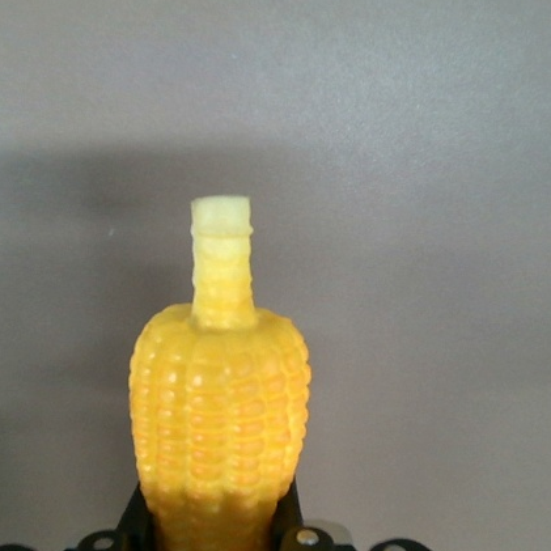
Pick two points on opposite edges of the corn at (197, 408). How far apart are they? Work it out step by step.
True span ≈ 4.4 cm
Edges: (131, 408), (305, 408)
Apparent span = 305 - 131 = 174 px
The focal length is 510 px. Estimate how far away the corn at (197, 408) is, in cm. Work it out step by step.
Depth = focal length · true span / apparent span = 510 · 4.4 / 174 = 12.9 cm
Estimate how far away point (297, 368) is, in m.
0.128
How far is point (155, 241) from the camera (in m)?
0.251
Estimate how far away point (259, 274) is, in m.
0.256
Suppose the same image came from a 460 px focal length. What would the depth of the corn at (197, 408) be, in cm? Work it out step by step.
Depth = focal length · true span / apparent span = 460 · 4.4 / 174 = 11.6 cm
